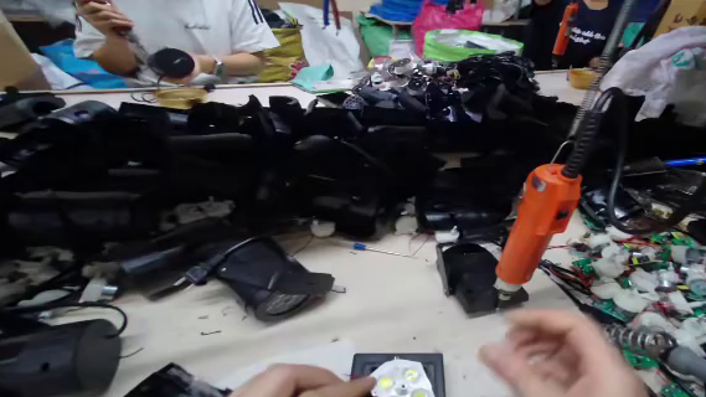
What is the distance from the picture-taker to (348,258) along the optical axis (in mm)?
519

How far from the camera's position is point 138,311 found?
480mm

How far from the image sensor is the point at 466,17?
211.7cm

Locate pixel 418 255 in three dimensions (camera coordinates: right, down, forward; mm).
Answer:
(89, 99, 508)

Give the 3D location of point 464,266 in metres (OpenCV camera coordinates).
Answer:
(0.136, 0.109, 0.454)

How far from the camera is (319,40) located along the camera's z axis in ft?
8.961

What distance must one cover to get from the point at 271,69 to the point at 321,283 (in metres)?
1.662

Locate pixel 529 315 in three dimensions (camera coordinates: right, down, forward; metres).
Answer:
(0.114, 0.101, 0.236)

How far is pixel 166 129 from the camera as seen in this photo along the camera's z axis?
2.373 ft

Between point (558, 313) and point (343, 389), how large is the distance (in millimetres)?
139

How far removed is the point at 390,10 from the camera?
2.600 meters

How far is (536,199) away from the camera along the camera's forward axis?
266 millimetres

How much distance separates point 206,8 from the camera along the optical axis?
1.115m

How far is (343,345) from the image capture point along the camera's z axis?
0.406 m
